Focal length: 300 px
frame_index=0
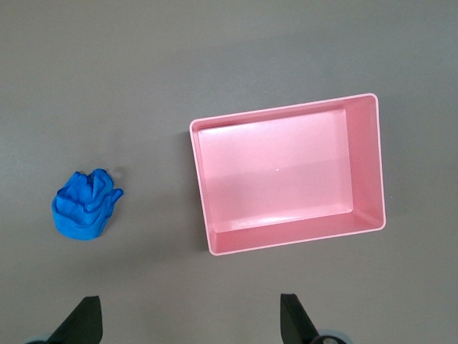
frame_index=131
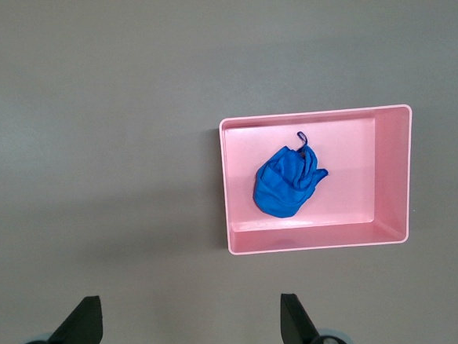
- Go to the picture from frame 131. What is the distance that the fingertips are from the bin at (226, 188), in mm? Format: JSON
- {"value_mm": 391}
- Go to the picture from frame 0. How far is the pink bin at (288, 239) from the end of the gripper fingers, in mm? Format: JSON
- {"value_mm": 426}
